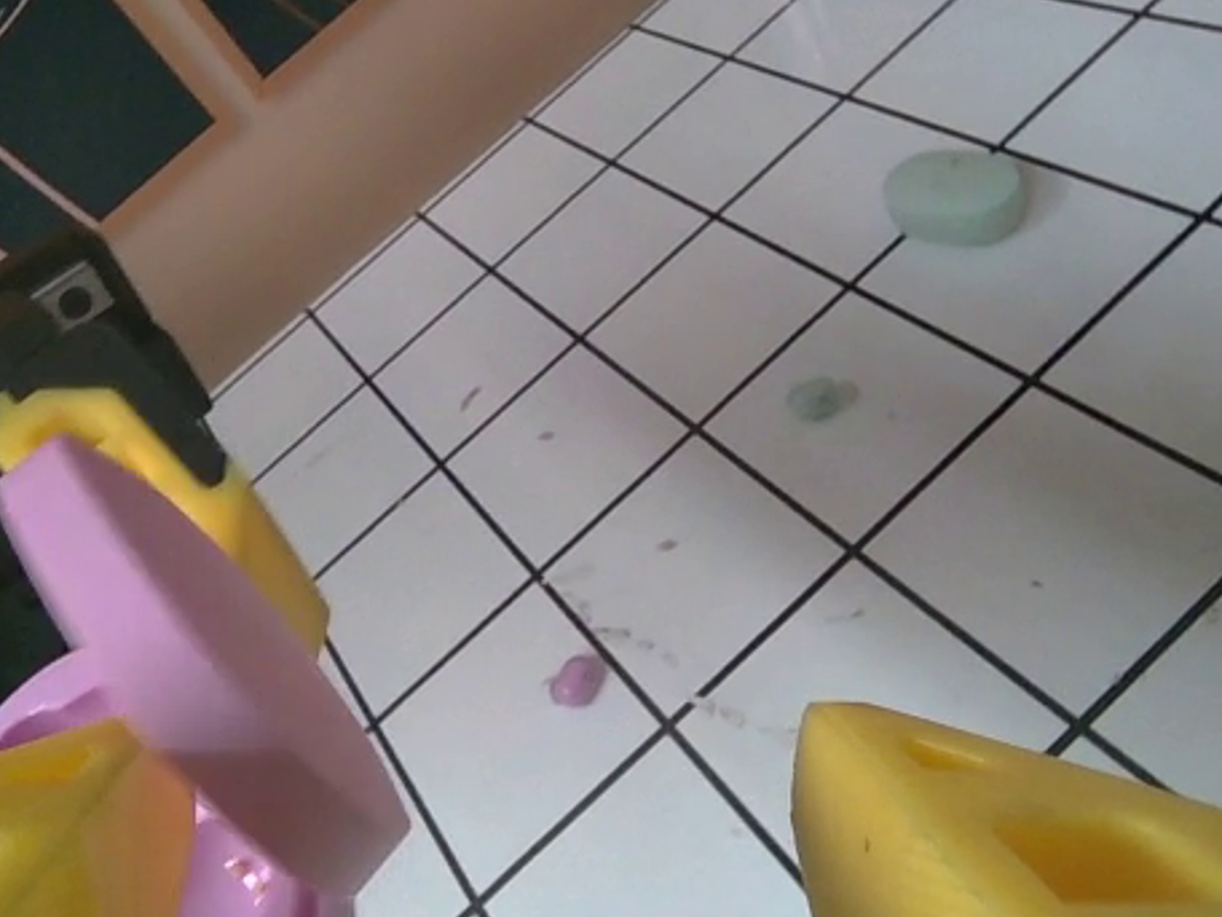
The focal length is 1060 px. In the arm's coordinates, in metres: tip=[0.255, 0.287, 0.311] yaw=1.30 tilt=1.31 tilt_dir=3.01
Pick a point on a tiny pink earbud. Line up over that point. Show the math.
Tiny pink earbud: at (572, 677)
Where the gripper would land: below the image
Error right in the image ≈ -0.107 m
Error up in the image ≈ 0.185 m
Image right, in the arm's axes = (cos(yaw), sin(yaw)) = (cos(1.30), sin(1.30)) = (0.267, 0.964)
Image up, in the arm's axes = (-sin(yaw), cos(yaw)) = (-0.964, 0.267)
Move = error right × image right + error up × image up = -0.107 × (0.267, 0.964) + 0.185 × (-0.964, 0.267) = (-0.207, -0.054) m
Goal = tip + move = (0.255, 0.287) + (-0.207, -0.054) = (0.048, 0.233) m
Distance to move = √((-0.207)² + (-0.054)²) = 0.214 m
Lined up to begin with (within 0.02 m)? 0.214 ≥ 0.02, so no
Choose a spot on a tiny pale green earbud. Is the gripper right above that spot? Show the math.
Tiny pale green earbud: at (824, 400)
Where the gripper would land: below the image
Error right in the image ≈ 0.022 m
Error up in the image ≈ 0.285 m
Image right, in the arm's axes = (cos(yaw), sin(yaw)) = (cos(1.30), sin(1.30)) = (0.267, 0.964)
Image up, in the arm's axes = (-sin(yaw), cos(yaw)) = (-0.964, 0.267)
Move = error right × image right + error up × image up = 0.022 × (0.267, 0.964) + 0.285 × (-0.964, 0.267) = (-0.269, 0.097) m
Goal = tip + move = (0.255, 0.287) + (-0.269, 0.097) = (-0.014, 0.384) m
Distance to move = √((-0.269)² + 0.097²) = 0.286 m
Lined up (within 0.02 m)? 0.286 ≥ 0.02, so no
